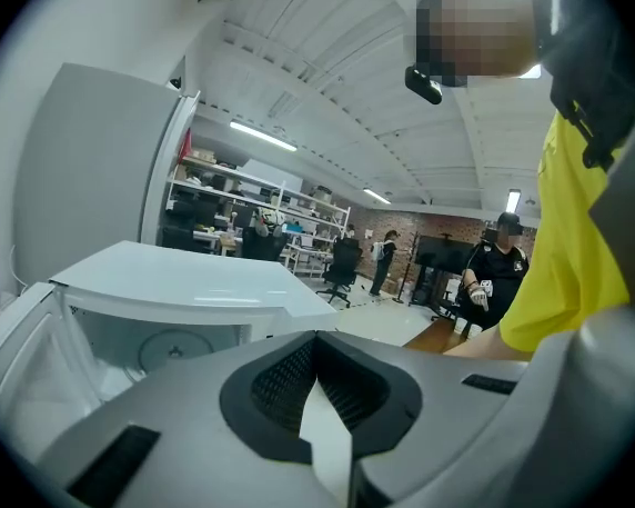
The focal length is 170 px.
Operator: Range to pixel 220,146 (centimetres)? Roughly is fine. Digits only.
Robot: 283
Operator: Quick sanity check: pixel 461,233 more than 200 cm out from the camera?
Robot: Yes.
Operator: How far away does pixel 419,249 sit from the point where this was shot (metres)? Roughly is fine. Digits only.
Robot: 3.89
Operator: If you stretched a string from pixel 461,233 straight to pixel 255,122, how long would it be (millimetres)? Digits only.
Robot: 5288
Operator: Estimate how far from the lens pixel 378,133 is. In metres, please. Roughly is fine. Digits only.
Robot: 2.21
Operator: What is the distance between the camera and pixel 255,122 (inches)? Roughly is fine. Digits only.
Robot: 101
